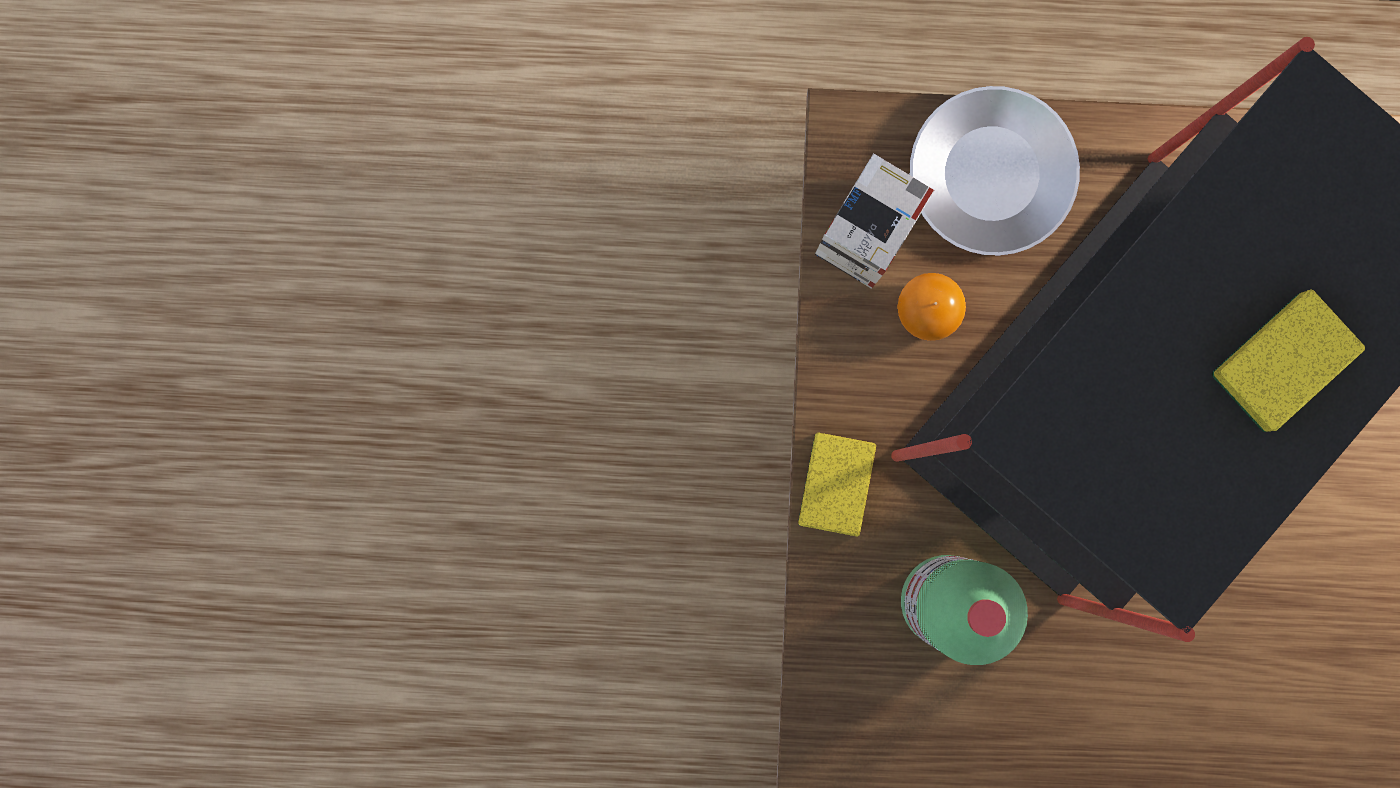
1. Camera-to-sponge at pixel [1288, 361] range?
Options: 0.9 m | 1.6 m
1.6 m
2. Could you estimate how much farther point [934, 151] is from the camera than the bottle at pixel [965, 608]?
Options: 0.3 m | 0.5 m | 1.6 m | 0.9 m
0.3 m
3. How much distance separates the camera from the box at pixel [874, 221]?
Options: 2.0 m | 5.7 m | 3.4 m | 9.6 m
2.0 m
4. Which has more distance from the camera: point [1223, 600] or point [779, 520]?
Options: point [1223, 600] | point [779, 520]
point [779, 520]
